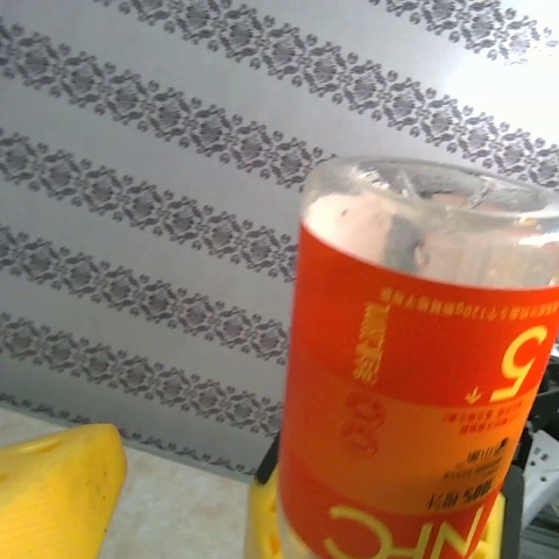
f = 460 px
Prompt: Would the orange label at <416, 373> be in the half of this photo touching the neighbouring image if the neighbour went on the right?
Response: yes

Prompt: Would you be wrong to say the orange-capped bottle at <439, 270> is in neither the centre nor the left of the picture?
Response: no

